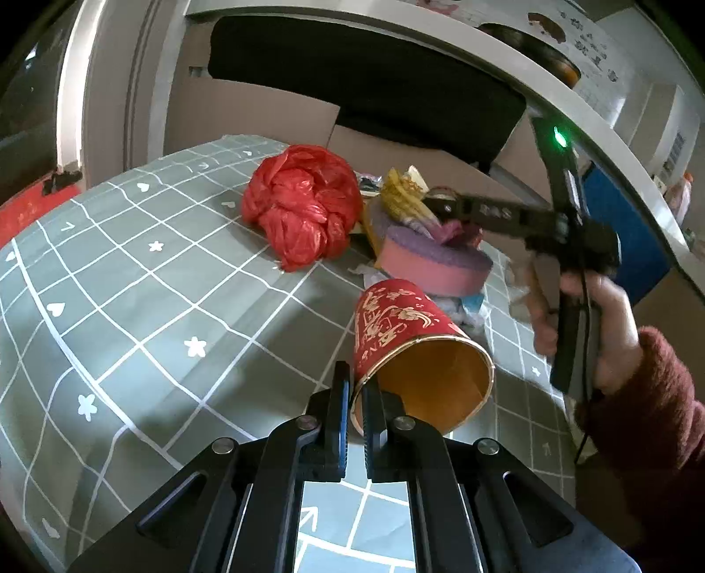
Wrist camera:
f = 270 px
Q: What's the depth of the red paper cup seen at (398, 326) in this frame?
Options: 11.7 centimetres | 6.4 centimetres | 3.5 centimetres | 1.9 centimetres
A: 11.7 centimetres
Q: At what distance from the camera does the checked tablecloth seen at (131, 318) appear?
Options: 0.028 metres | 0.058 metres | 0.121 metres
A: 0.121 metres
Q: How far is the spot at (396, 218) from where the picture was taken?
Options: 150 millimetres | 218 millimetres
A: 218 millimetres
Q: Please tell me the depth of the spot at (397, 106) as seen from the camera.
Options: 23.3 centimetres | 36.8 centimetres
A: 36.8 centimetres
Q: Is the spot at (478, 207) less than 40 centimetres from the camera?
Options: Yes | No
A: Yes
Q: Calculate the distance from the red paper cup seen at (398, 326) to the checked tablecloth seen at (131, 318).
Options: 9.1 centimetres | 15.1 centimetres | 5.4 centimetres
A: 15.1 centimetres
